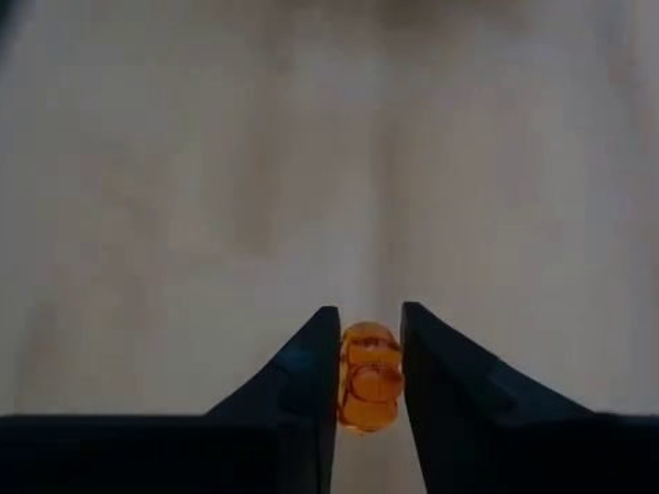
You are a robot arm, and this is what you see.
* **the orange trinket at pixel x=370, y=376 distance to camera:** 9.4 centimetres
* **the spot at pixel x=361, y=420 distance from lens:** 9.1 centimetres
* **camera range to the spot at pixel x=621, y=323:** 18.2 centimetres
* **the spot at pixel x=560, y=37 depth (from camera):** 24.2 centimetres
* **foreground pick, the spot at pixel x=143, y=251 vs the spot at pixel x=449, y=356:** The spot at pixel x=449, y=356
